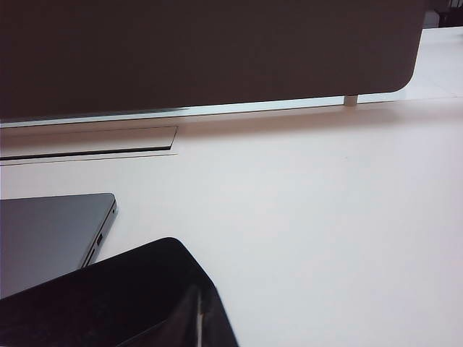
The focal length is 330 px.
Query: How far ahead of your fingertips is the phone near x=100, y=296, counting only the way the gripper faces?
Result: 9.9 centimeters.
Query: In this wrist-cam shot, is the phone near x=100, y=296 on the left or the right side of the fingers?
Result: Left.
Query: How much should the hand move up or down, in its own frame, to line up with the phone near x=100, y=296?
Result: Down: 12.9 centimeters.
